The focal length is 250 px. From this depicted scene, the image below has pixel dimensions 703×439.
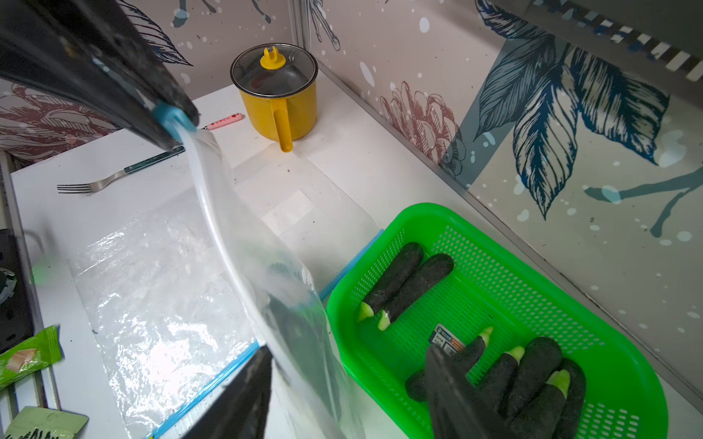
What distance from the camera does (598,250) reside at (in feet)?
1.367

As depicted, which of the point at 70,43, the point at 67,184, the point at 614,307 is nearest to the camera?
the point at 70,43

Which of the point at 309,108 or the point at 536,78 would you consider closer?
the point at 536,78

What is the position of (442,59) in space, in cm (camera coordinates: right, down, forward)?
(17.7, -28.0, 46.9)

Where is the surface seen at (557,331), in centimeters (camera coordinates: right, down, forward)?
(30.7, 15.9, 36.3)

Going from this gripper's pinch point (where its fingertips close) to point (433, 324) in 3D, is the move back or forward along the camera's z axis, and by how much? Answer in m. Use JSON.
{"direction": "forward", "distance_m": 0.305}

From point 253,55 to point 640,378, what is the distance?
0.773 meters

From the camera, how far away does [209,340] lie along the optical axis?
1.238 ft

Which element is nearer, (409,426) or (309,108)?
(409,426)

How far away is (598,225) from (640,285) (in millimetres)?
109

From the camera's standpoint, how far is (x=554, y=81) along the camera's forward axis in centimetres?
35.8

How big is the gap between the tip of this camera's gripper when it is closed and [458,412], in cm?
4.0

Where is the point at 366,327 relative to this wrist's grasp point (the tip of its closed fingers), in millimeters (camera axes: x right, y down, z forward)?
(27, 113, 296)

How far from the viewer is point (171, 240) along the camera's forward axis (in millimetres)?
446

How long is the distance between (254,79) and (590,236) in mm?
655

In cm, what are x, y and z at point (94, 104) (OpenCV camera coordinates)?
(-8.4, -3.4, 8.1)

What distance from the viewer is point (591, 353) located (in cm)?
34.3

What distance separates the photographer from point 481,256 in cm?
38.5

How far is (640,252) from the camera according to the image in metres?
0.374

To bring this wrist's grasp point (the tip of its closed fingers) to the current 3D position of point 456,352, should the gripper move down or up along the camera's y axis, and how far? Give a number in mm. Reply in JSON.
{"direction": "down", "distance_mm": 144}

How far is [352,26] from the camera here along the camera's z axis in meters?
0.600

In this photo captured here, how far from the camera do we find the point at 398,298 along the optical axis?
391 mm

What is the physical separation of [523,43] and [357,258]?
403mm

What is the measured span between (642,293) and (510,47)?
424 mm

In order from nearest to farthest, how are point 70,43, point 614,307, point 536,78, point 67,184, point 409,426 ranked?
point 70,43 → point 409,426 → point 536,78 → point 614,307 → point 67,184

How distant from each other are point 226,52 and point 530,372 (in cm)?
90.5

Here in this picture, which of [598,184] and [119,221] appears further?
[119,221]
